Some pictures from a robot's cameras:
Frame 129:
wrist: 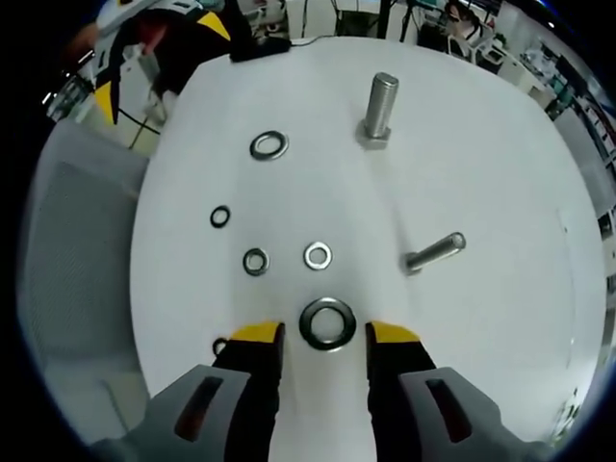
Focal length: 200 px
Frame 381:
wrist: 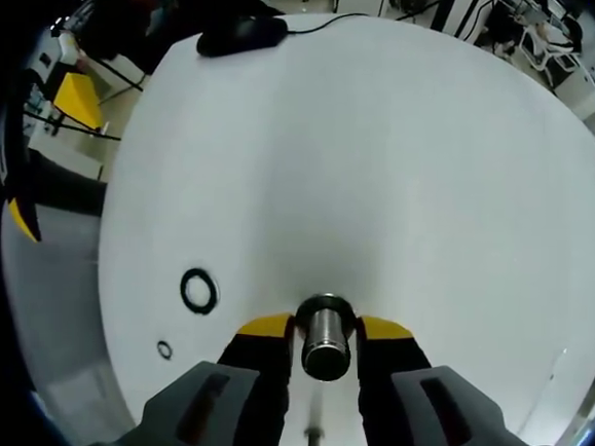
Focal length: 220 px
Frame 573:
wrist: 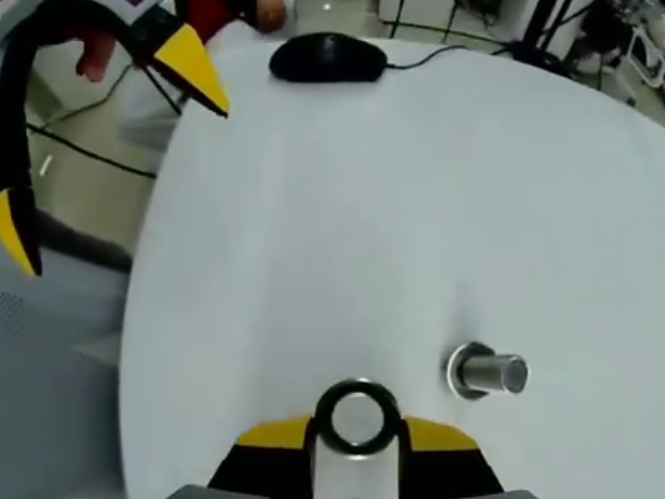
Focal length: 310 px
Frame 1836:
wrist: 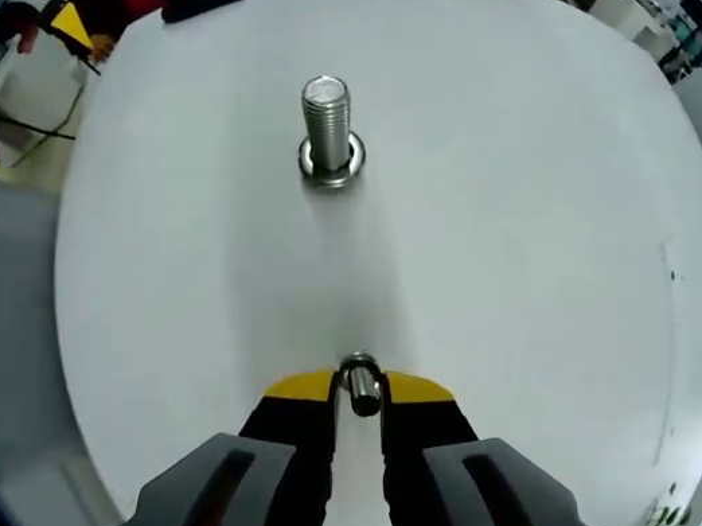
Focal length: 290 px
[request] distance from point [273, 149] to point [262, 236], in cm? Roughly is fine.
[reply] My estimate is 5 centimetres.
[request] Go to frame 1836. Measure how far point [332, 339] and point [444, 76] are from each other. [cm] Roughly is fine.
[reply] I'd say 20 centimetres.
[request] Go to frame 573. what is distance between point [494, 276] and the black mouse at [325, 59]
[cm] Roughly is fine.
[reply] Somewhere around 23 centimetres.
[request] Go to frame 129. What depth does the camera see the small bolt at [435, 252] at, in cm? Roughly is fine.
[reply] That's 9 centimetres.
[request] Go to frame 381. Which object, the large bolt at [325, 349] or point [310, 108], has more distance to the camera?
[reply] It's point [310, 108].
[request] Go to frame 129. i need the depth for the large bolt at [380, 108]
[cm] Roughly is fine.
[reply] It's roughly 12 centimetres from the lens.
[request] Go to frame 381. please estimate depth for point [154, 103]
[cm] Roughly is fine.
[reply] Roughly 19 centimetres.
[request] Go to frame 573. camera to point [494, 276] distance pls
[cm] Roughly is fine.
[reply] It's roughly 20 centimetres from the lens.
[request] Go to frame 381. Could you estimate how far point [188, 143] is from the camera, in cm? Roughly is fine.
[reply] The depth is 17 centimetres.
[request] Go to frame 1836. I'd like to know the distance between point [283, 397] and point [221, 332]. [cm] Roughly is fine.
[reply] I get 8 centimetres.
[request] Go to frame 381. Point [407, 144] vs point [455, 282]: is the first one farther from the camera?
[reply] Yep
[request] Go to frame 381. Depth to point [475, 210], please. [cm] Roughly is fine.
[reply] The camera is 13 centimetres from point [475, 210].
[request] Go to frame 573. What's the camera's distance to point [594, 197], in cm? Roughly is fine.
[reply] It's 21 centimetres away.
